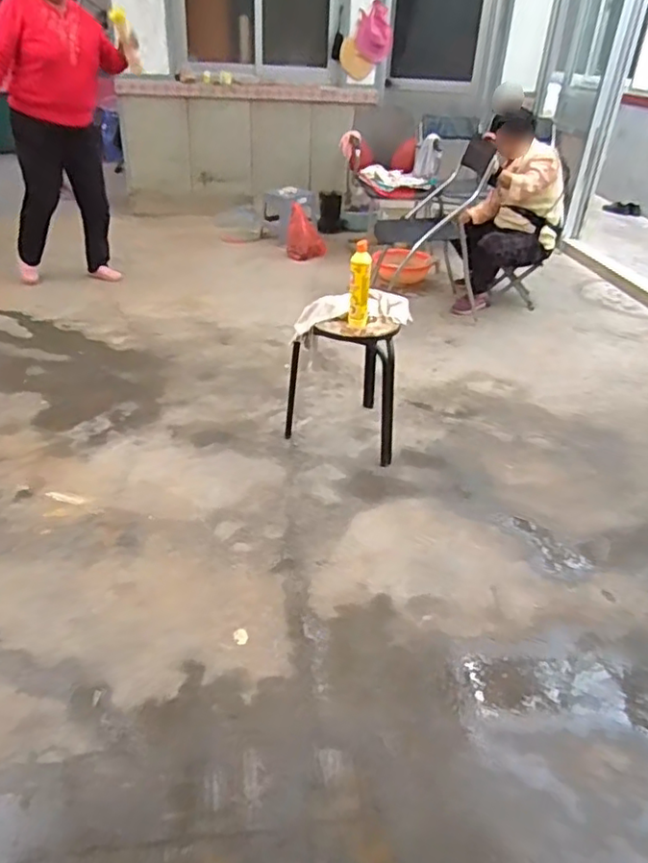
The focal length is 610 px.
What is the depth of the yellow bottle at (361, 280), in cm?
178.8
